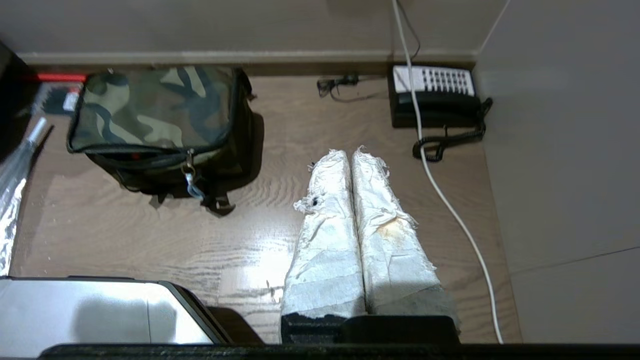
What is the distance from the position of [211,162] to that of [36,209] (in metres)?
0.463

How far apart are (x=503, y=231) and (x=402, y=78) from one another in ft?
1.388

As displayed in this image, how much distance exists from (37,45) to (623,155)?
1184mm

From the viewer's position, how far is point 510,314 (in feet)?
2.124

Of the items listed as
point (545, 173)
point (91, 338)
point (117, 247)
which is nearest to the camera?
point (91, 338)

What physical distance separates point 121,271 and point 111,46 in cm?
54.1

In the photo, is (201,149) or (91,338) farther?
(201,149)

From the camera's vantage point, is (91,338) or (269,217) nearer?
(91,338)

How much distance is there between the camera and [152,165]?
610 mm

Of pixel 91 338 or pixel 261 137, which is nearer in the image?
pixel 91 338

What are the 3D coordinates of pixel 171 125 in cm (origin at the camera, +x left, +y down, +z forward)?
(28.8, -11.0, 61.8)

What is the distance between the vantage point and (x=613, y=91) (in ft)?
1.377

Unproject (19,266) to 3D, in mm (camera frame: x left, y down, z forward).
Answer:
(647, 180, 687)

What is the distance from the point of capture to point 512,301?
655mm

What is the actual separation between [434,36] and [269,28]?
0.386 meters

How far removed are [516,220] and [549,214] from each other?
0.101 meters

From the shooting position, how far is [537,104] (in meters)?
0.575

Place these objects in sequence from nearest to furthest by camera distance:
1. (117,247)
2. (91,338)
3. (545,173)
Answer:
(91,338) → (545,173) → (117,247)

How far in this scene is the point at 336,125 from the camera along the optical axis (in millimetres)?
811

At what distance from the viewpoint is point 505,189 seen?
68.5 centimetres

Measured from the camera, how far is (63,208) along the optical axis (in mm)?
738

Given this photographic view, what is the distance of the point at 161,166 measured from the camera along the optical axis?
0.610 m

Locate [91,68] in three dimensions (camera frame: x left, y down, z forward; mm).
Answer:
(608, -301, 843)
